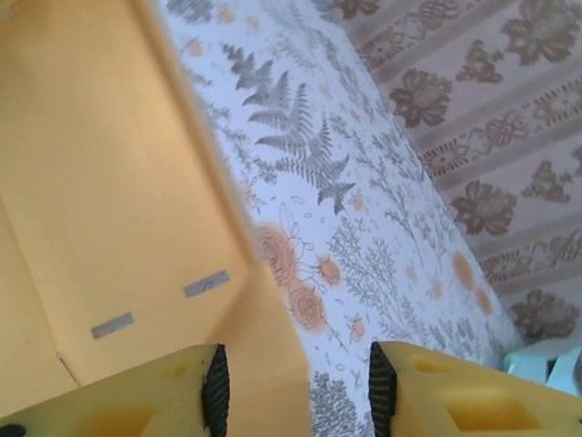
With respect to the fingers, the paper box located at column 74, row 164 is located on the left.
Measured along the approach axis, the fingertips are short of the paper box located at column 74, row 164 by 0.118 m.
